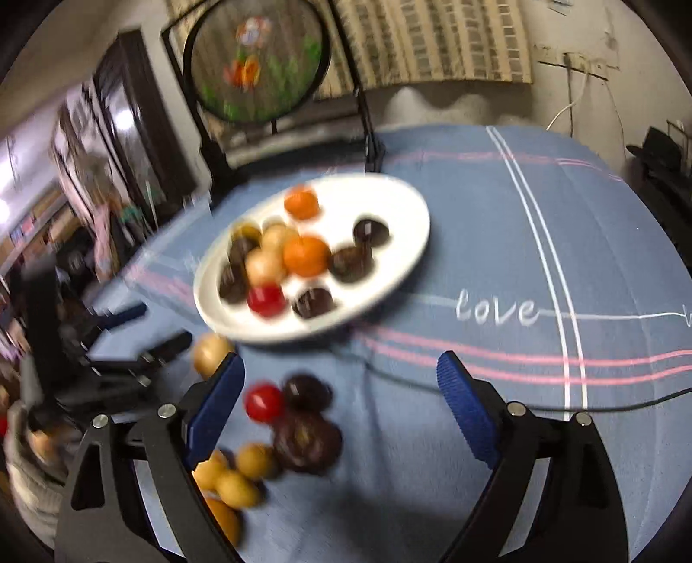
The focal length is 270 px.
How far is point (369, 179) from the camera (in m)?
0.317
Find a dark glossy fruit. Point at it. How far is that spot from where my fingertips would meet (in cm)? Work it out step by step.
Where the fingertips would meet: pixel (345, 356), depth: about 12.9 cm
Dark glossy fruit: pixel (351, 263), depth: about 22.0 cm
Forward = object depth - fingertip depth = 22.0 - 12.9 = 9.1 cm
Right of the fingertips: about 0.6 cm
Down from the fingertips: about -5.3 cm
Straight-line distance = sqrt(forward^2 + right^2 + down^2) = sqrt(9.1^2 + 0.6^2 + (-5.3)^2) = 10.5 cm
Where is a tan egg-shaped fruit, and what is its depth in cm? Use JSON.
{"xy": [212, 347], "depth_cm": 20.1}
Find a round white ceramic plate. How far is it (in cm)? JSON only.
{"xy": [347, 196], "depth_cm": 33.1}
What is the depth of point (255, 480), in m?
0.133
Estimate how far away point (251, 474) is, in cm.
12.3
